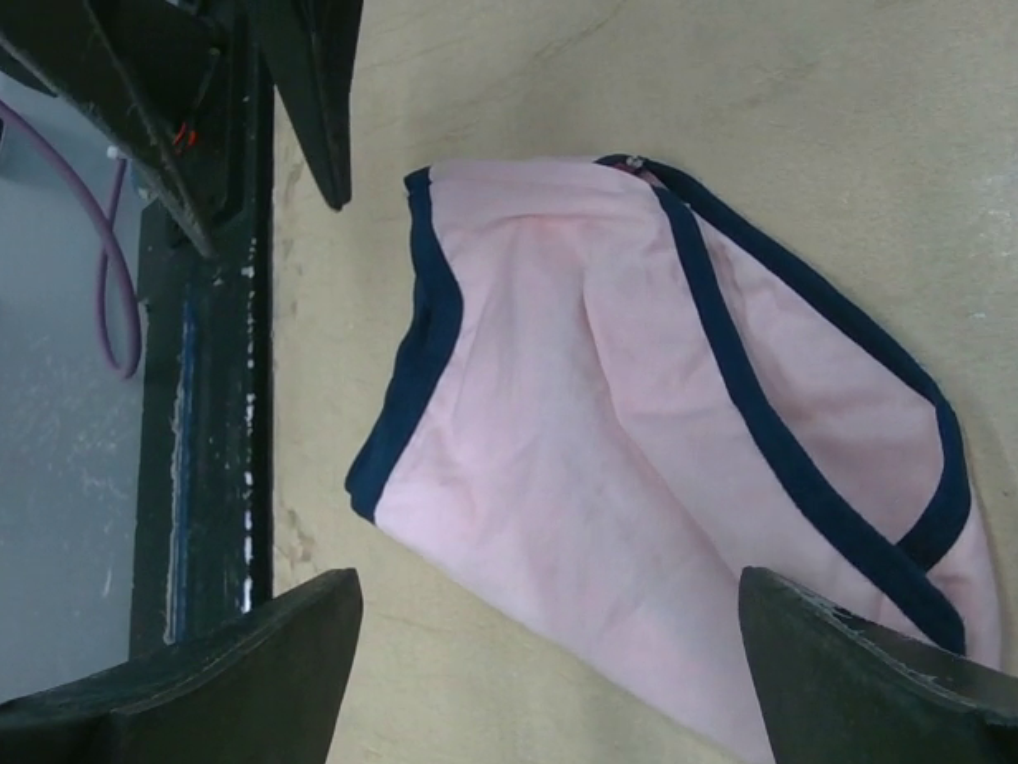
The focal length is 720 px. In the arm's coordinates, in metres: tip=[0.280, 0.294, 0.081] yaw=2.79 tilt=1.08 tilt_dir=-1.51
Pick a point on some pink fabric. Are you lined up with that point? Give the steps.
Pink fabric: pixel (584, 491)
Going straight down, the gripper lands at: (680, 574)
Error right in the image ~ -0.028 m
Error up in the image ~ 0.024 m
Image right, in the arm's axes = (cos(yaw), sin(yaw)) = (cos(2.79), sin(2.79)) = (-0.939, 0.344)
Image up, in the arm's axes = (-sin(yaw), cos(yaw)) = (-0.344, -0.939)
Move = error right * image right + error up * image up = -0.028 * (-0.939, 0.344) + 0.024 * (-0.344, -0.939) = (0.018, -0.032) m
Goal = tip + move = (0.280, 0.294) + (0.018, -0.032) = (0.298, 0.262) m
Length of the move = sqrt(0.018**2 + (-0.032)**2) = 0.037 m
Lined up (within 0.02 m)? 0.037 >= 0.02, so no
